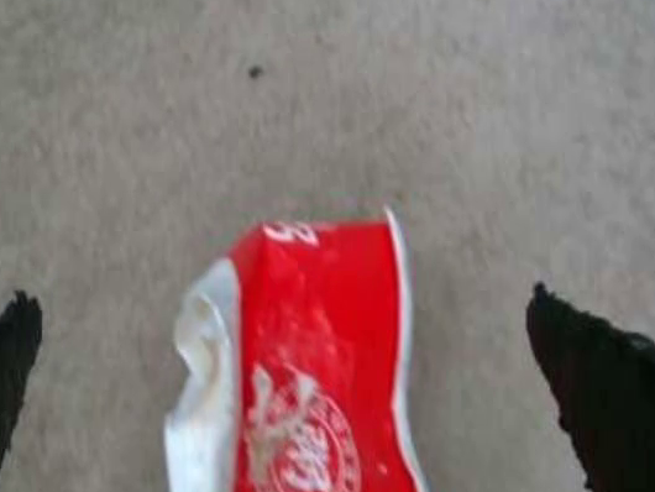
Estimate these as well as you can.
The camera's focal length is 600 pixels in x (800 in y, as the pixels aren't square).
What's the depth of pixel column 239, row 181 in this frame? In centimetres, please.

25.5 centimetres.

What's the depth to pixel column 452, row 118? In centimetres, please.

28.2 centimetres.

Depth of the red-white snack wrapper @ column 320, row 480 from the viewer? In centimetres, please.

18.5 centimetres.

How far is the red-white snack wrapper @ column 320, row 480 from pixel column 298, row 325? In centimetres, please.

3.9 centimetres.

dist pixel column 4, row 141 to pixel column 525, row 184? In centimetres, please.

22.5 centimetres.

Camera distance of pixel column 298, row 325? In centimetres, please.

20.2 centimetres.

What depth does the camera see pixel column 167, row 38 at? In centimetres, please.

27.5 centimetres.

how far between pixel column 276, row 458 and pixel column 452, row 118
In centimetres, please.

15.2 centimetres.

